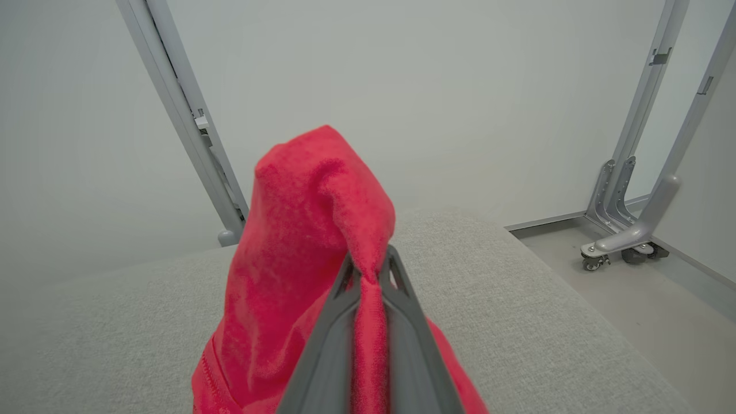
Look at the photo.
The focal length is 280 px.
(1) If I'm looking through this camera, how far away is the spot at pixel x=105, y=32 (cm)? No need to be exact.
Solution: 43 cm.
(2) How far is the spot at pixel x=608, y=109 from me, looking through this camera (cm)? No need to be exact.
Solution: 67 cm.
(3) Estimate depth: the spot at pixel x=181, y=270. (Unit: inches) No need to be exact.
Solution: 14 in.
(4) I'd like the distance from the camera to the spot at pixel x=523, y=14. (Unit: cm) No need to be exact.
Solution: 53 cm.
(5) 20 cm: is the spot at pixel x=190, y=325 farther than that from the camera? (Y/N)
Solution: Y.
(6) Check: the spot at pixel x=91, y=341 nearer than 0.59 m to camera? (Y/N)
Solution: Y.
